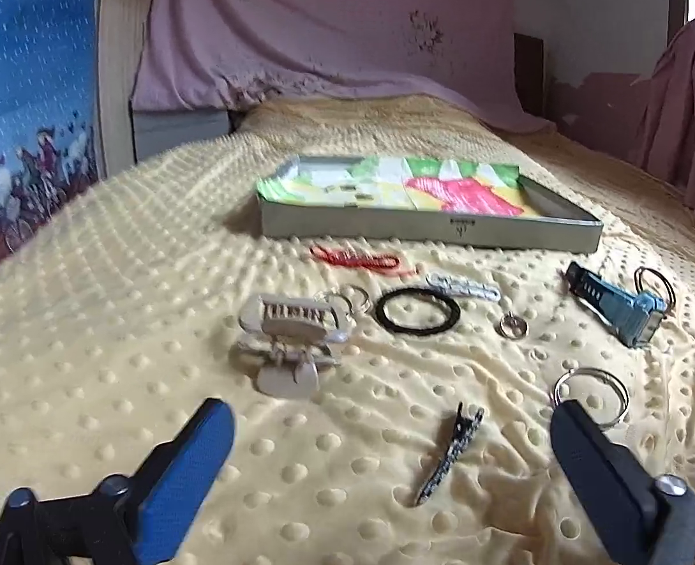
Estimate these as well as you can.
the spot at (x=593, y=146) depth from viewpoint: 1.373 meters.
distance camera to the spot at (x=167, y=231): 0.351 meters.
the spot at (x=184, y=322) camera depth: 0.231 meters.
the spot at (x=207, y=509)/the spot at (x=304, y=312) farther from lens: The spot at (x=304, y=312).
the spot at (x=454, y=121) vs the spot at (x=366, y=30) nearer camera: The spot at (x=454, y=121).
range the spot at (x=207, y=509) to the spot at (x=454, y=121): 1.329 meters.
